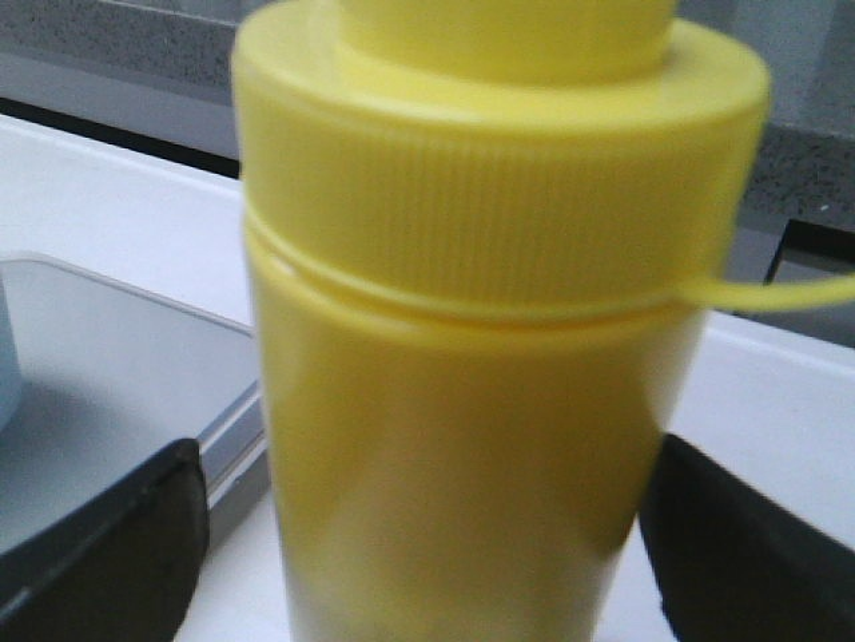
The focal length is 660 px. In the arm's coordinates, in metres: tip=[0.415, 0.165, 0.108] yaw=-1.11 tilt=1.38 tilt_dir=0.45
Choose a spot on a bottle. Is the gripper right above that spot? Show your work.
Bottle: at (494, 186)
Going straight down, the gripper lands: below the picture
Offset right in the picture ≈ 0.002 m
Offset up in the picture ≈ -0.023 m (measured in the arm's xy plane; from this camera angle, the point appears above the landing spot)
Picture right, in the arm's axes = (cos(yaw), sin(yaw)) = (cos(-1.11), sin(-1.11)) = (0.445, -0.896)
Picture up, in the arm's axes = (-sin(yaw), cos(yaw)) = (0.896, 0.445)
Move = offset right × picture right + offset up × picture up = 0.002 × (0.445, -0.896) + (-0.023) × (0.896, 0.445) = (-0.020, -0.012) m
Goal = tip + move = (0.415, 0.165) + (-0.020, -0.012) = (0.395, 0.153) m
Length of the move = √((-0.020)² + (-0.012)²) = 0.023 m
Lined up (within 0.02 m)? 0.023 ≥ 0.02, so no
